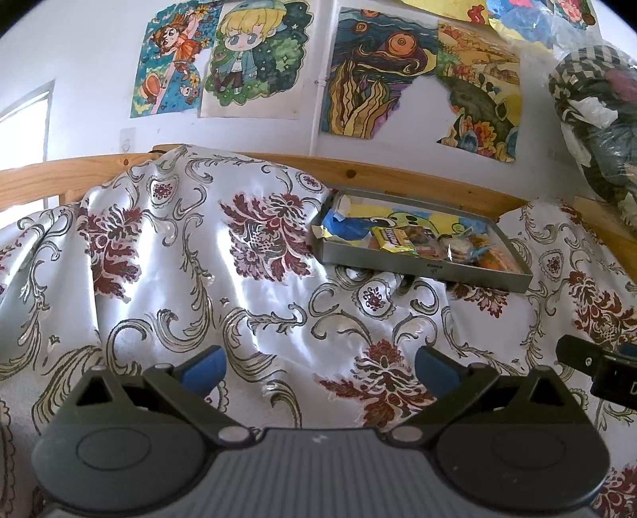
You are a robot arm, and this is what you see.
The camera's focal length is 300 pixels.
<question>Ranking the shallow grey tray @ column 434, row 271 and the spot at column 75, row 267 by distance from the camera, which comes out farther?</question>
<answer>the shallow grey tray @ column 434, row 271</answer>
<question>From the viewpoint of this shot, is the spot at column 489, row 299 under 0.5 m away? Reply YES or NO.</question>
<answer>YES</answer>
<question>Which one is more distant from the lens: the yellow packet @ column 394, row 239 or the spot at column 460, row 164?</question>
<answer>the spot at column 460, row 164</answer>
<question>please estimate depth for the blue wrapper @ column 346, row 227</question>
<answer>0.531 m</answer>
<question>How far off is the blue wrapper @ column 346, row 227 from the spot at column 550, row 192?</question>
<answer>0.654 m</answer>
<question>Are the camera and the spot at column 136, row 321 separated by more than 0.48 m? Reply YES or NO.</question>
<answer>NO</answer>
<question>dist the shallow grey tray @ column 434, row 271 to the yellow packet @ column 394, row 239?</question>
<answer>0.076 m</answer>
